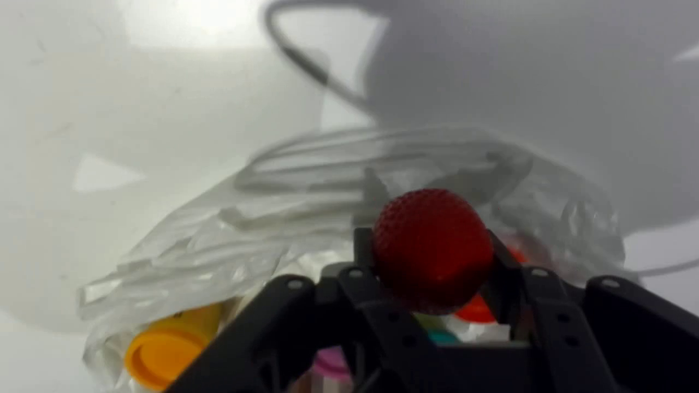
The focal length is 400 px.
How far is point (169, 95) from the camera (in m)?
0.223
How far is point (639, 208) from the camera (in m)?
0.263
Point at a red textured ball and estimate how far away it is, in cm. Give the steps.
Position in the image: (431, 248)
Opposite edges: (373, 257), (492, 255)
Apparent span = sqrt((492 - 373)^2 + (257 - 255)^2) = 119 px
Actual span ≈ 4.3 cm
Distance from the camera = focal length * actual span / apparent span = 400 * 4.3 / 119 = 14.5 cm
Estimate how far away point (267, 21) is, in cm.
20.7
